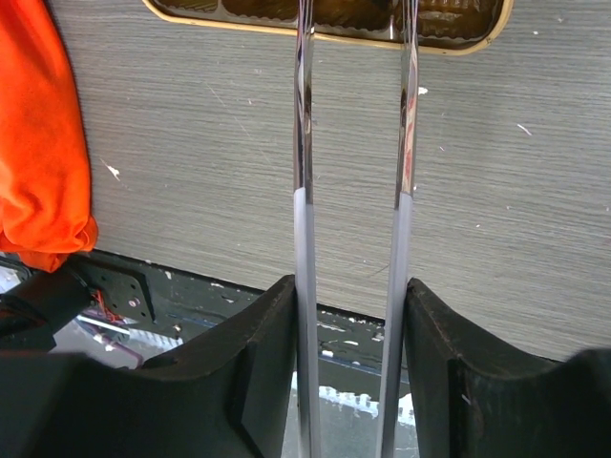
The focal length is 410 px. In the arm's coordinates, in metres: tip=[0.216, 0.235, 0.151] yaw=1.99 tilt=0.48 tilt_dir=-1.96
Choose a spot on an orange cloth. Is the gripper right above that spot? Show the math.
Orange cloth: at (24, 166)
Going straight down, the gripper lands at: (426, 155)
Offset right in the picture ≈ -0.306 m
Offset up in the picture ≈ -0.025 m
Picture right, in the arm's axes = (cos(yaw), sin(yaw)) = (cos(1.99), sin(1.99)) = (-0.407, 0.913)
Picture up, in the arm's axes = (-sin(yaw), cos(yaw)) = (-0.913, -0.407)
Move = offset right × picture right + offset up × picture up = -0.306 × (-0.407, 0.913) + (-0.025) × (-0.913, -0.407) = (0.147, -0.269) m
Goal = tip + move = (0.216, 0.235) + (0.147, -0.269) = (0.363, -0.034) m
Length of the move = √(0.147² + (-0.269)²) = 0.307 m
Lined up (within 0.02 m)? 0.307 ≥ 0.02, so no
